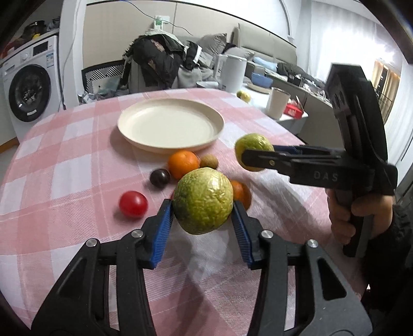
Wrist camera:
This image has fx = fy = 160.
### In this image, which is closer: the small brown longan at column 208, row 161 or the cherry tomato at column 133, row 204?
the cherry tomato

### I'm trying to tell which is farther from the camera, the mandarin at column 183, row 164 or the green-yellow guava at column 202, row 201.
the mandarin

